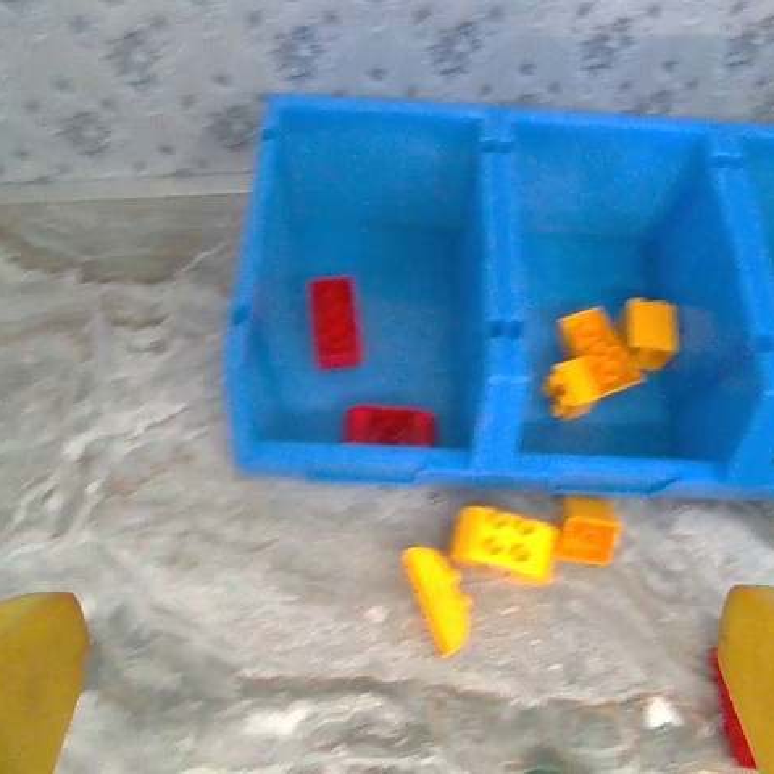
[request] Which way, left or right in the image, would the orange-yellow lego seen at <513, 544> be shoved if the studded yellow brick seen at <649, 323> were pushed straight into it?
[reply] Left
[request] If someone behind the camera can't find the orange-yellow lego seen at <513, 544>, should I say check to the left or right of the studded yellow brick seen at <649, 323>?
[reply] Left
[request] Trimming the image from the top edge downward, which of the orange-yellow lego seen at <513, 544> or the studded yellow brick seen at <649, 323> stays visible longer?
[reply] The orange-yellow lego
